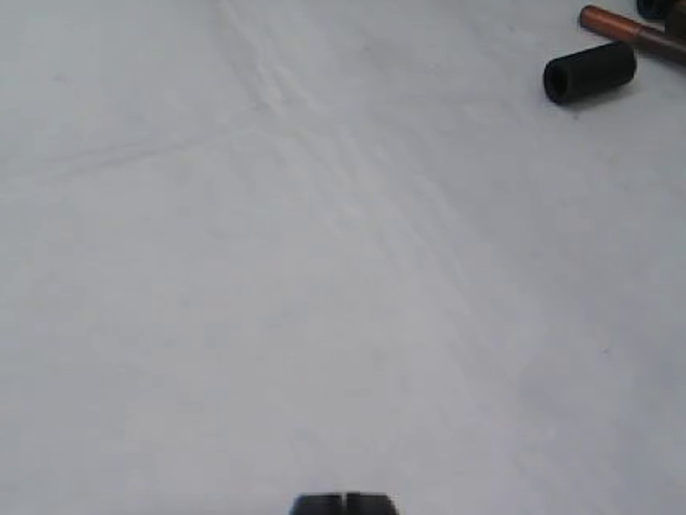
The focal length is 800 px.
Input: Longest side of the black sleeve — how long (inches)?
Output: It's 1.5 inches long.
Input: Tell me the width of the black sleeve in the real world. I need it in inches.
Output: About 0.8 inches.
Input: distance camera the bolt
I need it in inches.
Output: It's about 14.0 inches away.
